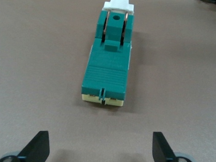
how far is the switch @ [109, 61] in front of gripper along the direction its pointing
Along where the gripper points, the separation between its tips and the switch @ [109, 61] is 31 millimeters.
